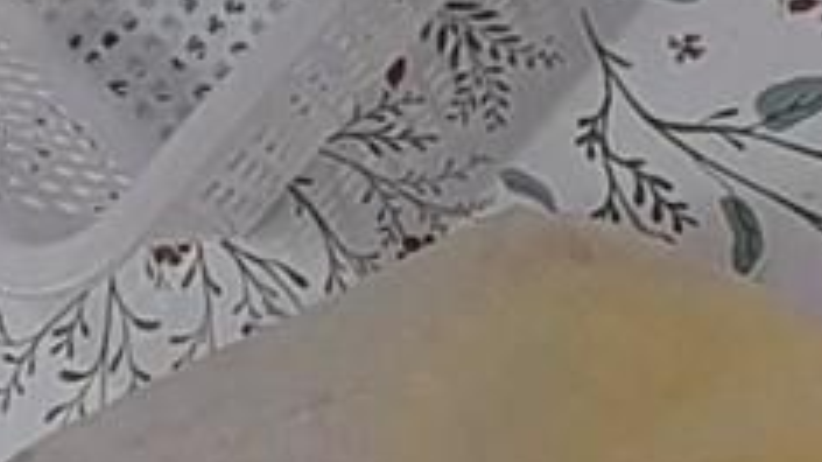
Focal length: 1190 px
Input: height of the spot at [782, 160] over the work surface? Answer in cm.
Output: 0.0
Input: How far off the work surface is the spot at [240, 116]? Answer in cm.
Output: 10.0
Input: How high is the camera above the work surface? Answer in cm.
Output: 32.9
